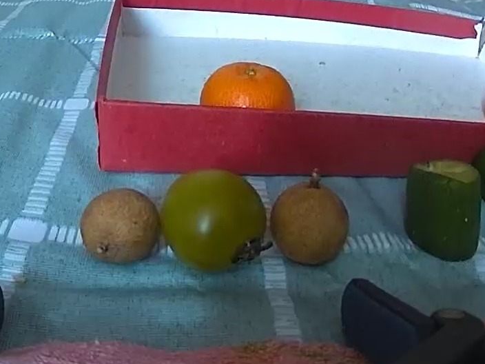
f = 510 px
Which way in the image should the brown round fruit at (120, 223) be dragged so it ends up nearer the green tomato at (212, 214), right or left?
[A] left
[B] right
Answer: B
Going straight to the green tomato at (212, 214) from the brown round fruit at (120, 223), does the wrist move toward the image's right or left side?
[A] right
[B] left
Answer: A
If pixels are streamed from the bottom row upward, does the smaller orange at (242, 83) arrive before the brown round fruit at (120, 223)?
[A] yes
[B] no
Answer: B
